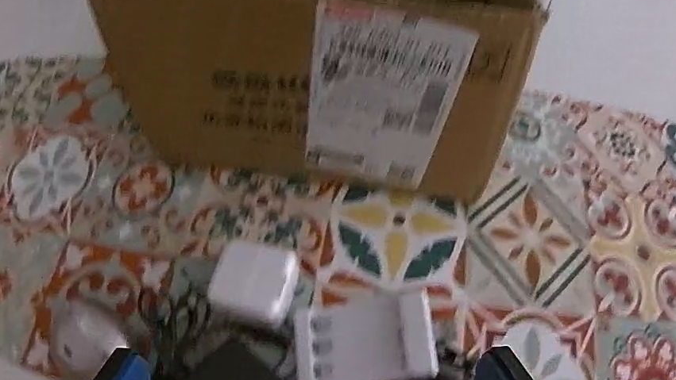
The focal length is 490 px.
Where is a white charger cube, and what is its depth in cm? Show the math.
Pixel: (253, 280)
Endpoints: (213, 272), (293, 293)
Size in the image = √((293 − 213)² + (293 − 272)²) = 83 px
Actual size ≈ 4.8 cm
Distance = focal length × actual size / size in the image = 490 × 4.8 / 83 = 28.3 cm
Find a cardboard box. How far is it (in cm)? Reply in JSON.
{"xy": [288, 29], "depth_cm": 22.2}
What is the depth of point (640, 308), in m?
0.27
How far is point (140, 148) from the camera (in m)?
0.37
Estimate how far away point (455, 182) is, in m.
0.30
